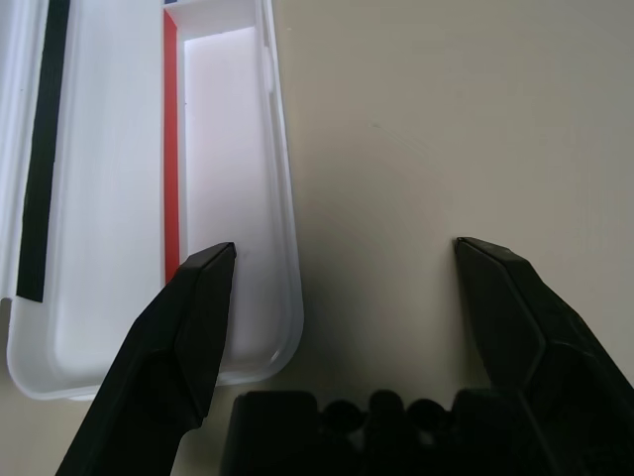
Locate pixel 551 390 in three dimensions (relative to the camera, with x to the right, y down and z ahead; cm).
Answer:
(4.7, 3.0, 7.7)

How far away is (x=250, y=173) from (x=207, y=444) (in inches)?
3.46

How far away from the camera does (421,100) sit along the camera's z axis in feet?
0.44

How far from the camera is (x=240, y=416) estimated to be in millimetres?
64

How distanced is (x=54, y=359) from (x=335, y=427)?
0.368 feet

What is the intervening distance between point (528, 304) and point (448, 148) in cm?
6.4

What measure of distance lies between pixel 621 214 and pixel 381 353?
8.1 cm

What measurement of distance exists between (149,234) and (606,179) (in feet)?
0.48

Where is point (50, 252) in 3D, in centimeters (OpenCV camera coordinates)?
(-9.3, 0.5, 13.7)

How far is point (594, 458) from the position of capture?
6.1cm

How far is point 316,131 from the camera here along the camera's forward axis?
0.14 meters

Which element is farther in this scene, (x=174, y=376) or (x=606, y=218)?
(x=606, y=218)

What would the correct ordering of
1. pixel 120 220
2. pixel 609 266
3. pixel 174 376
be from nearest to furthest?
pixel 174 376
pixel 609 266
pixel 120 220

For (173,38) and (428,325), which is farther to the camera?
(173,38)

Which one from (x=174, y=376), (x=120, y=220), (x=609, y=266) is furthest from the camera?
(x=120, y=220)

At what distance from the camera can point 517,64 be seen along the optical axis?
132 mm

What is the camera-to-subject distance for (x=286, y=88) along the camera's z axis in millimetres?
142

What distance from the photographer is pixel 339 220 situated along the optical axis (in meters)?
0.13

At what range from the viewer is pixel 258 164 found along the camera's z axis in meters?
0.14

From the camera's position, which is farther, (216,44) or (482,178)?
(216,44)

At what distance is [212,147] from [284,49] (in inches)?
1.83

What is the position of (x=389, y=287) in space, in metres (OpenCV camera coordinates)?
(0.023, 0.015, 0.120)

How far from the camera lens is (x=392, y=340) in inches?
4.61
